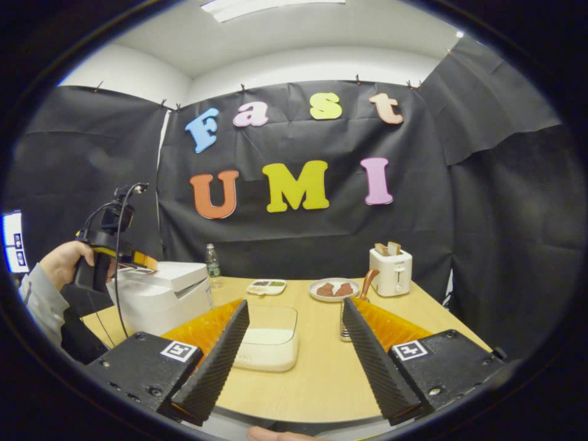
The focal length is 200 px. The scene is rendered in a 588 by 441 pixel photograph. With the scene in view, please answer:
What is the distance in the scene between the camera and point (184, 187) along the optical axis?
100.7 centimetres

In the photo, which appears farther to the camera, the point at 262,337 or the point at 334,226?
the point at 334,226

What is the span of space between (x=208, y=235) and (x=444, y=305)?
1.60m

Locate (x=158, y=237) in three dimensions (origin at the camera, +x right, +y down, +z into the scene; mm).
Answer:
(-802, 109, 963)

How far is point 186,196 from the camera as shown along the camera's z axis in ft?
3.32

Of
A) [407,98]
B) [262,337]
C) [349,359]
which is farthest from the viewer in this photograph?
[407,98]

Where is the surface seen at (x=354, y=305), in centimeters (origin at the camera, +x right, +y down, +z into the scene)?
(4.4, 7.1, 12.7)

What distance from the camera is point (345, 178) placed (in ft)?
3.41

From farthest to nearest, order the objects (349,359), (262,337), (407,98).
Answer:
(407,98) → (262,337) → (349,359)

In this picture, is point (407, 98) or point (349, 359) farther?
point (407, 98)

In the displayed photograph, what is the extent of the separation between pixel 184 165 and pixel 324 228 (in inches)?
36.56

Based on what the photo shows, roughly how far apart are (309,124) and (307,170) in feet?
1.13

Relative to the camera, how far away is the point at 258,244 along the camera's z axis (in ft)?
3.60

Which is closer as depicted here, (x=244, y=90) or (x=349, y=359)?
(x=349, y=359)

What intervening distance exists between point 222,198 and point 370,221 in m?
0.84

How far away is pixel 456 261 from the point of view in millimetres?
815

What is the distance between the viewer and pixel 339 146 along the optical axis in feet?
3.37

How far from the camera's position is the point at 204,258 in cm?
103.6

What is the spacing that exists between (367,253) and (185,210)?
1.06m

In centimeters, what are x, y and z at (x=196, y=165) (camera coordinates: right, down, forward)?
(-58.0, -37.8, 102.5)

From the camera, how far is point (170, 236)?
999mm

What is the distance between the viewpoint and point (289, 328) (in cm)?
47.5

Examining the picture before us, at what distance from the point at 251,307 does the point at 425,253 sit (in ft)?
3.15
